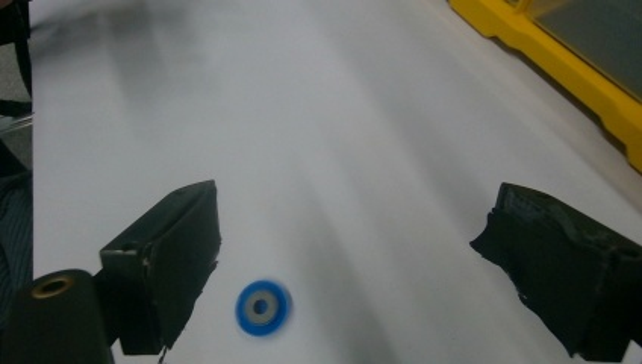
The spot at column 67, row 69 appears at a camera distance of 11.5 inches.
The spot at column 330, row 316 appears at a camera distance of 7.1 inches.
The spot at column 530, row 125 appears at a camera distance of 9.2 inches.
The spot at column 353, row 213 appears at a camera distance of 8.3 inches.
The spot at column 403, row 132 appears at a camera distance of 9.3 inches.
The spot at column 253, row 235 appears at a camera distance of 8.1 inches.
